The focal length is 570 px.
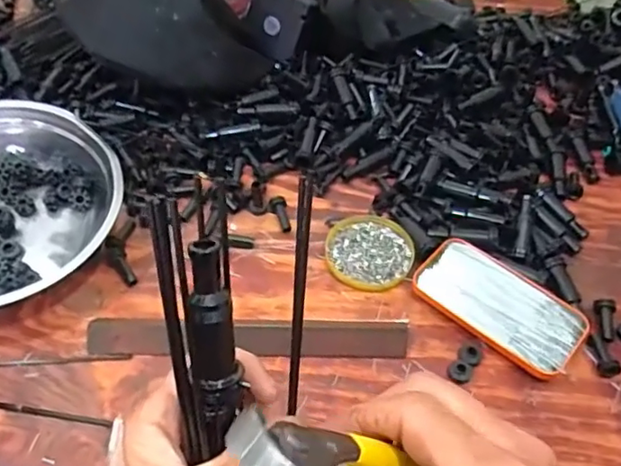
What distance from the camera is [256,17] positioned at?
68.9 centimetres

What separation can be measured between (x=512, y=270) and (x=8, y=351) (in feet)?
1.477

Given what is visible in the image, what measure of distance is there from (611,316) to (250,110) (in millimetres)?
422

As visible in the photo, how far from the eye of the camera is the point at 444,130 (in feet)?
2.172

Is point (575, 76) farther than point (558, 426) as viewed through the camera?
Yes

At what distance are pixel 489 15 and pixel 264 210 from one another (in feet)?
1.673

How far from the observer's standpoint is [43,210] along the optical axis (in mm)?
565

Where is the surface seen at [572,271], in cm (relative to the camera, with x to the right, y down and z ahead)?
(25.6, 3.7, 56.0)

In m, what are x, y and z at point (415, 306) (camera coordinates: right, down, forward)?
(0.096, 0.067, 0.527)

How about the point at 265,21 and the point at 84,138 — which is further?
the point at 265,21

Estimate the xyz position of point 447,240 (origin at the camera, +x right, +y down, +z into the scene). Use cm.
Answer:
(13.2, 0.7, 55.1)

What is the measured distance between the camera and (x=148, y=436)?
252 mm

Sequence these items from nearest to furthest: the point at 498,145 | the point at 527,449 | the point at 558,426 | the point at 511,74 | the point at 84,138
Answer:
1. the point at 527,449
2. the point at 558,426
3. the point at 84,138
4. the point at 498,145
5. the point at 511,74

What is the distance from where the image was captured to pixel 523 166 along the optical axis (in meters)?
0.634

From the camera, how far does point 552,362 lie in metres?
0.473

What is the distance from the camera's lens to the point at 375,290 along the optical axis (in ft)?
1.750

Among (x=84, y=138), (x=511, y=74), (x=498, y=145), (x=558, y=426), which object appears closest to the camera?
(x=558, y=426)

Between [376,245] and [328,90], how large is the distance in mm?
214

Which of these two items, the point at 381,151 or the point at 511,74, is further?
the point at 511,74

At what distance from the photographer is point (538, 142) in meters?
0.661

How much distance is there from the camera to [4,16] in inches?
31.73

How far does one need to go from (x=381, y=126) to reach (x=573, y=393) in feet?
1.119

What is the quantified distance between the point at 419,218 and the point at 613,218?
0.691ft
